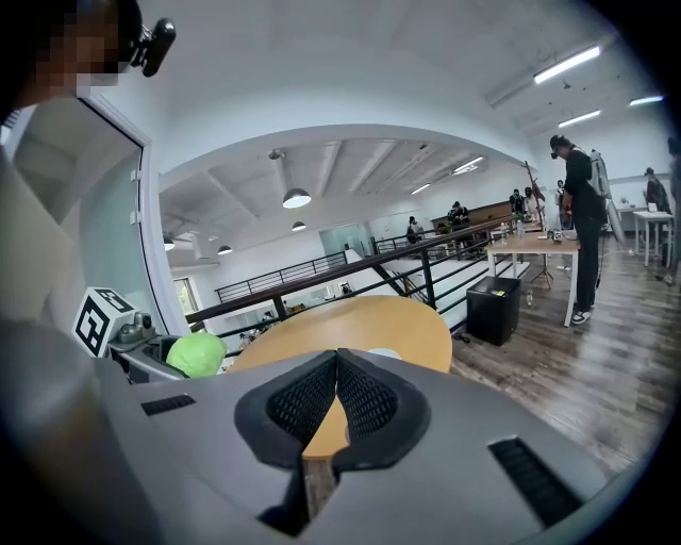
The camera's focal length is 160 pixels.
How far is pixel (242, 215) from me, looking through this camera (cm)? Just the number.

558.3

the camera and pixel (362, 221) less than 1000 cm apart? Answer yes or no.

yes

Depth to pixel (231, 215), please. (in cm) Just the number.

526.3

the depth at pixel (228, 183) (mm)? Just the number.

3493

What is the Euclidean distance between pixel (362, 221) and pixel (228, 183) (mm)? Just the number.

5617

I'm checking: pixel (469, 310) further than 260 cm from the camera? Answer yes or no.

no

